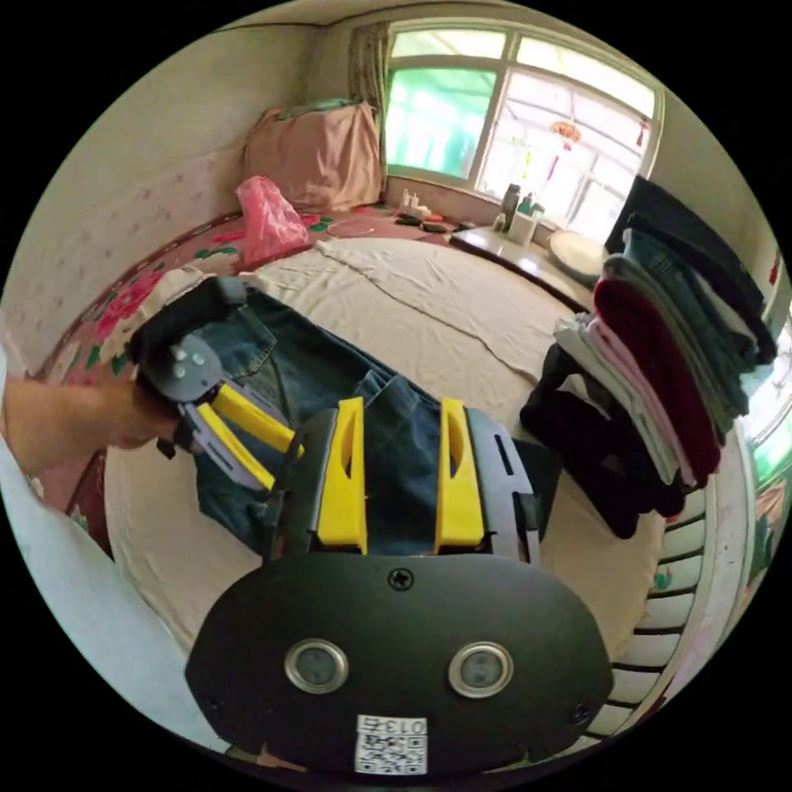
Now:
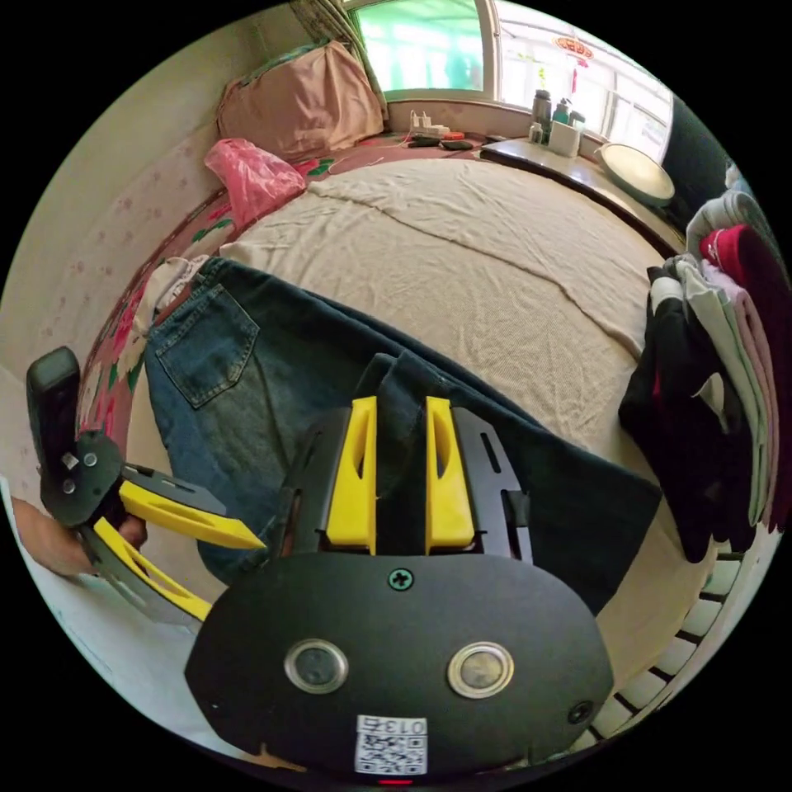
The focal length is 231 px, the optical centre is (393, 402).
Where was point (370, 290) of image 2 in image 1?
[356, 333]
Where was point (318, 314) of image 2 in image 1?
[324, 339]
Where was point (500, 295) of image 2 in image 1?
[440, 345]
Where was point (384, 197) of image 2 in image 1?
[372, 268]
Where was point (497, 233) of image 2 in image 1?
[446, 306]
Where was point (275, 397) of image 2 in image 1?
[286, 386]
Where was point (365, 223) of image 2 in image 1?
[357, 286]
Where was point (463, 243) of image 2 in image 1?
[421, 310]
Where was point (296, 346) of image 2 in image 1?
[305, 357]
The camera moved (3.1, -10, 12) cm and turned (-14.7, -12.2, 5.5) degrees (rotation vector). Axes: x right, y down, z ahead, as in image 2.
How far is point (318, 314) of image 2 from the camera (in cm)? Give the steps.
Same point in image 1: (324, 339)
Lens distortion: small
Corrected for the turn = (324, 339) rotated by (14.7, 12.2, -5.5) degrees = (362, 279)
Shift in x = 362 - 318 = 44 px
Pixels from centre = 362 - 393 = -31 px
Depth = (focal length · move right - pixels from centre · move ahead) / shift = (231 · 3.1 - (-31) · 12) / 44 = (716.1 - (-372)) / 44 = 1088.1 / 44 = 24.7 cm
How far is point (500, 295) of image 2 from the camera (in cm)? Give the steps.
Same point in image 1: (440, 345)
Lens distortion: too large to triangulate
Depth ≈ 26.7 cm
